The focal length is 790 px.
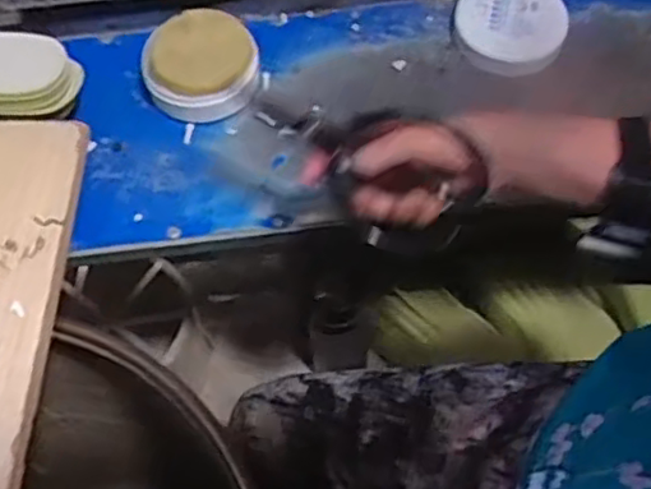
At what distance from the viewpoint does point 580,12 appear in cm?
74.8

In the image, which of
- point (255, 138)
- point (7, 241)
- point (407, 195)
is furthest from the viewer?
point (255, 138)

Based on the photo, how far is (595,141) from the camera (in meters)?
0.500

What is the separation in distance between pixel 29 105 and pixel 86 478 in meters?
0.556

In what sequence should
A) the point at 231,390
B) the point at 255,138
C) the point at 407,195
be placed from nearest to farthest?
1. the point at 407,195
2. the point at 255,138
3. the point at 231,390

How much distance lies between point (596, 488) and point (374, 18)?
543mm

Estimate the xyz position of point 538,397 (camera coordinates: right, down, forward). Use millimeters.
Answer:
(151, 108, 562)

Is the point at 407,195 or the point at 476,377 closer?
the point at 407,195

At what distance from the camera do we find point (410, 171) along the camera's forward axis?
20.02 inches

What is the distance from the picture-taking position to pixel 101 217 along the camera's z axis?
666 mm

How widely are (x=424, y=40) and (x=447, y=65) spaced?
0.136 ft

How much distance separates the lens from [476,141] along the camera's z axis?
1.647ft

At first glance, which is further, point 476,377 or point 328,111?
point 328,111

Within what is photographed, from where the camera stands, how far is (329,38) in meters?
0.757

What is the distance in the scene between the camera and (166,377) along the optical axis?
0.568 meters

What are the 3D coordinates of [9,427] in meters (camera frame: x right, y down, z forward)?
(-0.210, 0.121, 0.530)

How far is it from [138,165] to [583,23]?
43.4 centimetres

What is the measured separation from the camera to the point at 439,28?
76.7 centimetres

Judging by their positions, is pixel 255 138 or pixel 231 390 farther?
pixel 231 390

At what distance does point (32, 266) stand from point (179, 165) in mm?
163

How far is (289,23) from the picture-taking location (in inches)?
30.37

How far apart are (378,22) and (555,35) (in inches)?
6.64

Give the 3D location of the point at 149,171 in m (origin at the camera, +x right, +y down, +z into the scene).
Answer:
(-0.155, -0.064, 0.693)
